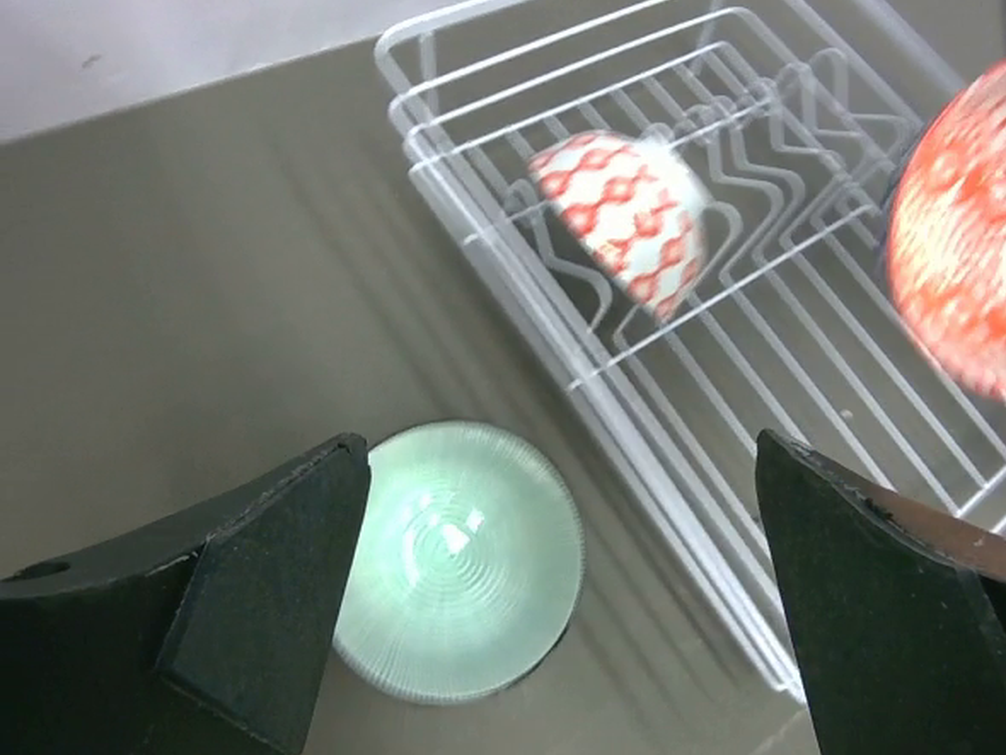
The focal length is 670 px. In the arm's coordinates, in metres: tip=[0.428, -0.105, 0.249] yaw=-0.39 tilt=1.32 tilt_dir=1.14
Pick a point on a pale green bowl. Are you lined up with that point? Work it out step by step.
Pale green bowl: pixel (468, 566)
Where the gripper would land if lowered vertically: (500, 565)
Offset right in the picture ≈ -0.014 m
Offset up in the picture ≈ 0.001 m
Picture right, in the arm's axes = (cos(yaw), sin(yaw)) = (cos(-0.39), sin(-0.39)) = (0.925, -0.380)
Picture up, in the arm's axes = (-sin(yaw), cos(yaw)) = (0.380, 0.925)
Move = offset right × picture right + offset up × picture up = -0.014 × (0.925, -0.380) + 0.001 × (0.380, 0.925) = (-0.013, 0.006) m
Target = tip + move = (0.428, -0.105) + (-0.013, 0.006) = (0.415, -0.099) m
Length of the move = √((-0.013)² + 0.006²) = 0.014 m
Lined up (within 0.02 m)? 0.014 < 0.02, so yes
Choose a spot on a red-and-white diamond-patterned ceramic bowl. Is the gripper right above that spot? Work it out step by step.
Red-and-white diamond-patterned ceramic bowl: pixel (631, 200)
Where the gripper would land if lowered vertically: (500, 565)
Offset right in the picture ≈ 0.050 m
Offset up in the picture ≈ 0.158 m
Picture right, in the arm's axes = (cos(yaw), sin(yaw)) = (cos(-0.39), sin(-0.39)) = (0.925, -0.380)
Picture up, in the arm's axes = (-sin(yaw), cos(yaw)) = (0.380, 0.925)
Move = offset right × picture right + offset up × picture up = 0.050 × (0.925, -0.380) + 0.158 × (0.380, 0.925) = (0.106, 0.127) m
Target = tip + move = (0.428, -0.105) + (0.106, 0.127) = (0.534, 0.022) m
Length of the move = √(0.106² + 0.127²) = 0.165 m
Lined up (within 0.02 m)? 0.165 ≥ 0.02, so no
